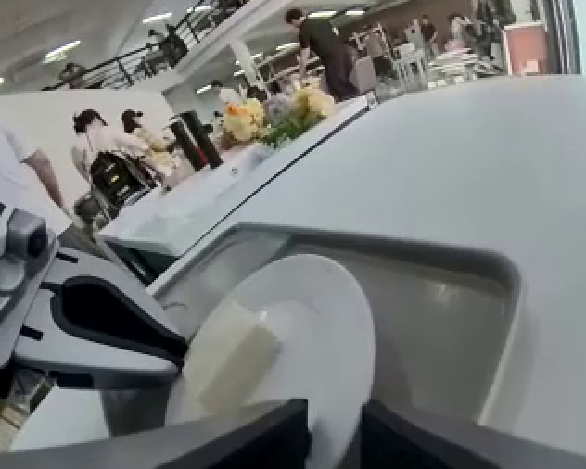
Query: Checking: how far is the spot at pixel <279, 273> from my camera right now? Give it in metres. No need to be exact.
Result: 0.17 m
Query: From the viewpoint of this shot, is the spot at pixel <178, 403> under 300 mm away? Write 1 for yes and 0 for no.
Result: 1
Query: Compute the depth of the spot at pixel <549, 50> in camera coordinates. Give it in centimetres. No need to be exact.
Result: 173 cm
